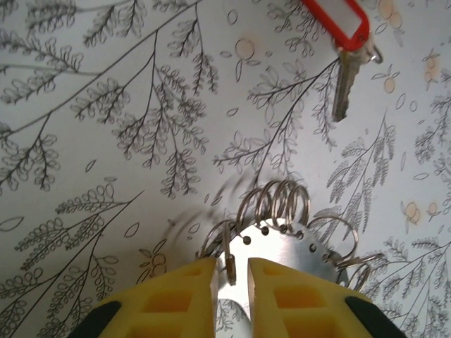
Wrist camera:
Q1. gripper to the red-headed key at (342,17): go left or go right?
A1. right

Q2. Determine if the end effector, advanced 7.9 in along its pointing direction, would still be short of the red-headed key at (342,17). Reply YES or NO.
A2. NO

